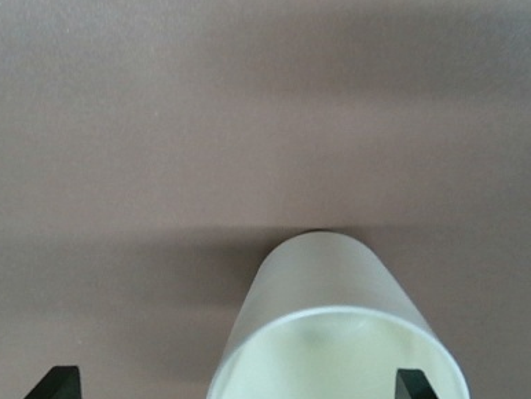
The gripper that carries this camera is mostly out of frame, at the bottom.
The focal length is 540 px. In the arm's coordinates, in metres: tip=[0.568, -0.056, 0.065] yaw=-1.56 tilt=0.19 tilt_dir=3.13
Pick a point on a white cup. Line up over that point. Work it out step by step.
White cup: pixel (326, 328)
Where the gripper would land: (239, 380)
Gap right in the image ≈ 0.034 m
Gap up in the image ≈ -0.016 m, after correcting for the viewing angle (in raw pixels, the point is above the landing spot)
Image right, in the arm's axes = (cos(yaw), sin(yaw)) = (cos(-1.56), sin(-1.56)) = (0.011, -1.000)
Image up, in the arm's axes = (-sin(yaw), cos(yaw)) = (1.000, 0.011)
Move = gap right × image right + gap up × image up = 0.034 × (0.011, -1.000) + (-0.016) × (1.000, 0.011) = (-0.016, -0.034) m
Goal = tip + move = (0.568, -0.056) + (-0.016, -0.034) = (0.552, -0.090) m
Length of the move = √((-0.016)² + (-0.034)²) = 0.038 m
Lined up before the move (within 0.02 m)? 0.038 ≥ 0.02, so no
